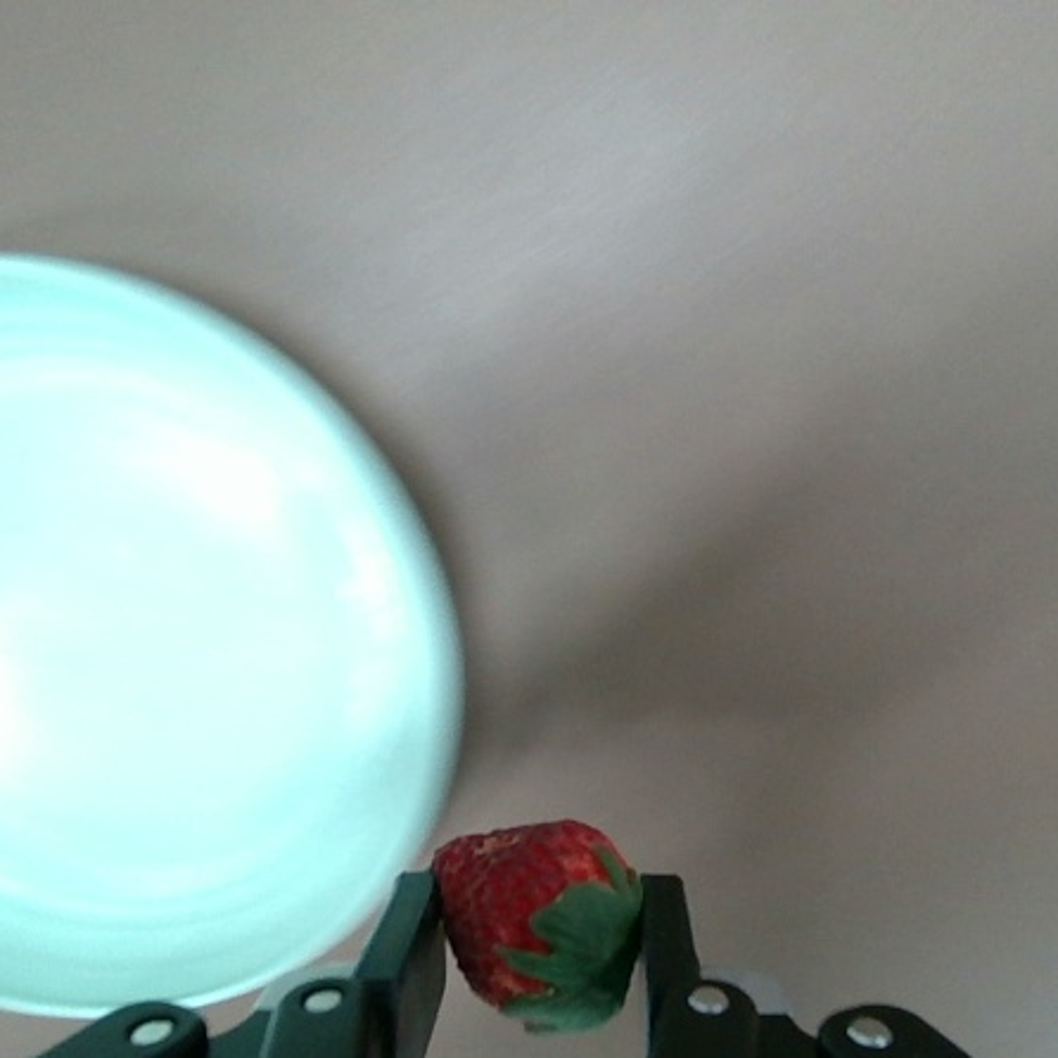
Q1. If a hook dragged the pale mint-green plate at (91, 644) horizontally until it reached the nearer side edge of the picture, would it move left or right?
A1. left

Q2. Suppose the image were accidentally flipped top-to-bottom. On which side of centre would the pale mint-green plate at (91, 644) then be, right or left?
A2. left

